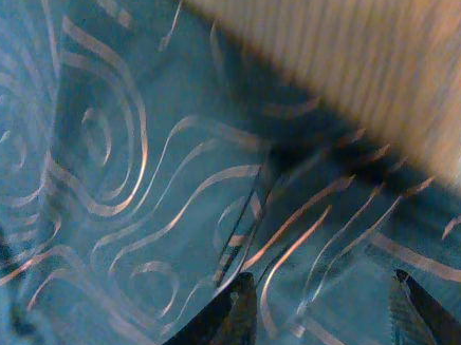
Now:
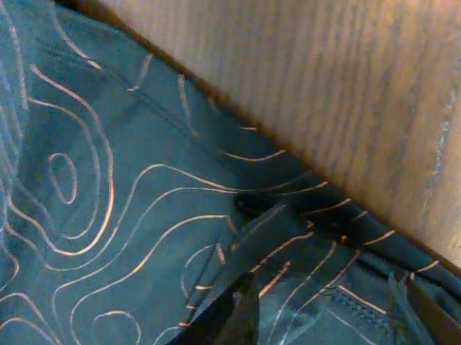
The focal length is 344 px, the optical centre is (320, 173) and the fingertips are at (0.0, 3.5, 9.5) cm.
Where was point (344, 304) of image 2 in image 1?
[380, 254]
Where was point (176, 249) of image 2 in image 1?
[211, 201]
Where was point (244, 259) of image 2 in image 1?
[280, 209]
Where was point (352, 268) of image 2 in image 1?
[389, 218]
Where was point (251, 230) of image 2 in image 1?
[287, 180]
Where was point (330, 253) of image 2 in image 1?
[367, 203]
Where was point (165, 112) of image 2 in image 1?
[196, 66]
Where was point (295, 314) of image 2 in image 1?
[330, 264]
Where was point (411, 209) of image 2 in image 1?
[452, 154]
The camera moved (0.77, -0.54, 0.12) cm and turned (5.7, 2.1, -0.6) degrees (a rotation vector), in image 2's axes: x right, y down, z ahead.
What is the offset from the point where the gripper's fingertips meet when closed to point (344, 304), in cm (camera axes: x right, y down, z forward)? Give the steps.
Match in image 1: (380, 254)
Lens distortion: small
Corrected for the turn = (380, 254) rotated by (-5.7, -2.1, 0.6) degrees = (368, 291)
Parallax in x = 368 - 344 = 24 px
Pixels from centre = 368 - 320 = 48 px
Depth = (focal length * move right - pixels from centre * move ahead) / parallax = (344 * 0.77 - 48 * 0.12) / 24 = (264.88 - 5.76) / 24 = 259.12 / 24 = 10.8 cm
Right of the camera = (x - centre x) * depth / focal length = (344 - 320) * 10.8 / 344 = 0.8 cm
Down from the camera = (y - centre y) * depth / focal length = (304 - 173) * 10.8 / 344 = 4.1 cm
From the fingertips = (right, down, depth) - fingertips = (0.8, 4.1, 10.8) - (0.0, 3.5, 9.5) = (0.8, 0.6, 1.3) cm
Between the fingers? maybe
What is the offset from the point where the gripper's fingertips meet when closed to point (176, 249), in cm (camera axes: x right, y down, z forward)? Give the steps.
Match in image 1: (211, 201)
Lens distortion: small
Corrected for the turn = (211, 201) rotated by (-5.7, -2.1, 0.6) degrees = (195, 235)
Parallax in x = 195 - 176 = 19 px
Pixels from centre = 195 - 320 = -125 px
Depth = (focal length * move right - pixels from centre * move ahead) / parallax = (344 * 0.77 - (-125) * 0.12) / 19 = (264.88 - (-15)) / 19 = 279.88 / 19 = 14.7 cm
Right of the camera = (x - centre x) * depth / focal length = (176 - 320) * 14.7 / 344 = -6.2 cm
Down from the camera = (y - centre y) * depth / focal length = (249 - 173) * 14.7 / 344 = 3.2 cm
From the fingertips = (right, down, depth) - fingertips = (-6.2, 3.2, 14.7) - (0.0, 3.5, 9.5) = (-6.2, -0.3, 5.2) cm
Between the fingers? no
